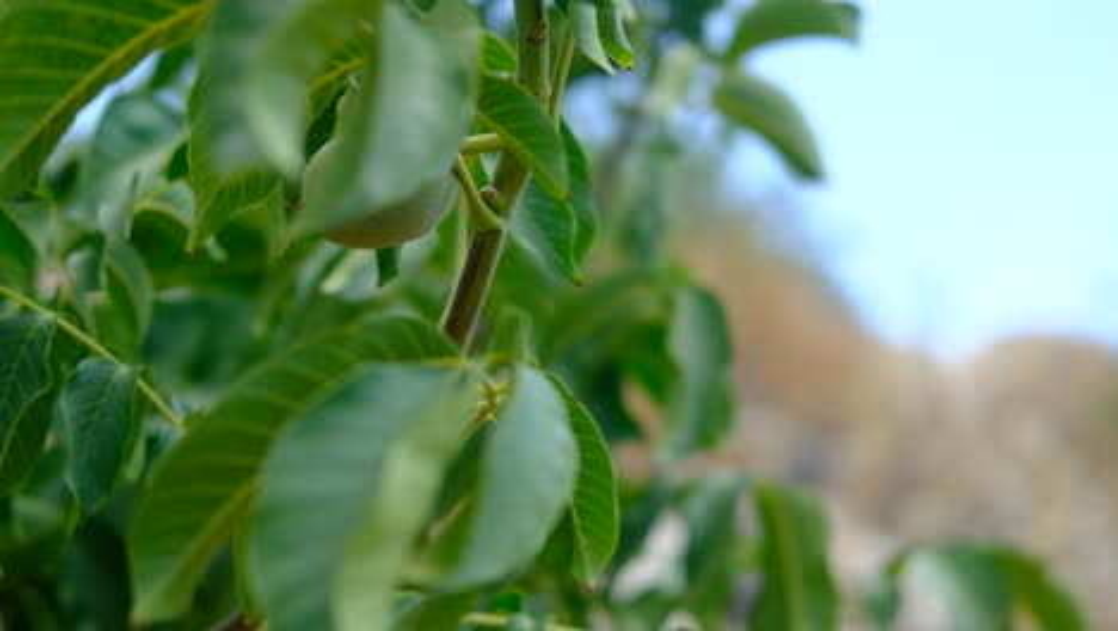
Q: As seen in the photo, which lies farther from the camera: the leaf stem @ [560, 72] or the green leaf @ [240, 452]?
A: The leaf stem, by depth.
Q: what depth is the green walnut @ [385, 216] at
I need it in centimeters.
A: About 59.3 centimeters from the camera.
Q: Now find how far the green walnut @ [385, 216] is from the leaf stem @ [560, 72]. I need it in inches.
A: Around 3.6 inches.
